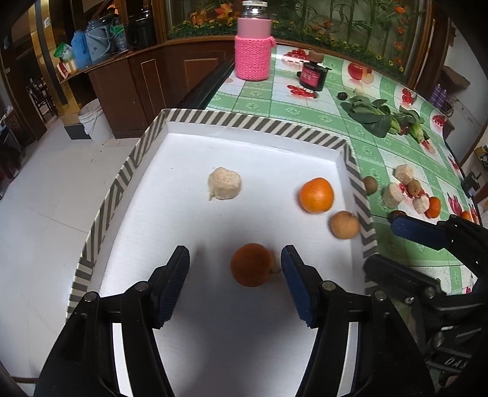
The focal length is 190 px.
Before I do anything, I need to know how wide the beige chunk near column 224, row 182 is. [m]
0.030 m or so.
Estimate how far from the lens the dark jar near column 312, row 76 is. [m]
Maybe 0.310 m.
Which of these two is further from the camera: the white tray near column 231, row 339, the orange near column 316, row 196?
The orange sits farther back.
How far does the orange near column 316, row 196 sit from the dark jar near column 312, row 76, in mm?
Looks like 315 mm.
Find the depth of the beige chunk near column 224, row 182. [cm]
Around 16.3 cm.
